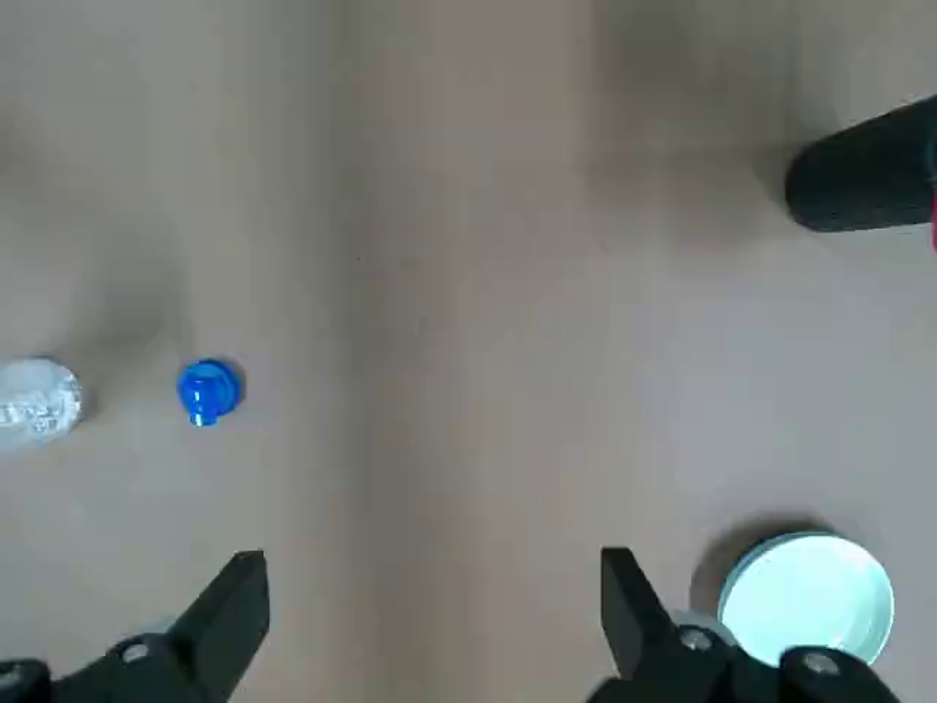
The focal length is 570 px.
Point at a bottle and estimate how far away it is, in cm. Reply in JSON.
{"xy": [40, 394], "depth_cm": 56.6}
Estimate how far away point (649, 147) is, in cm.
58.7
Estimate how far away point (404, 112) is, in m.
0.58
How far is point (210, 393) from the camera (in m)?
0.60
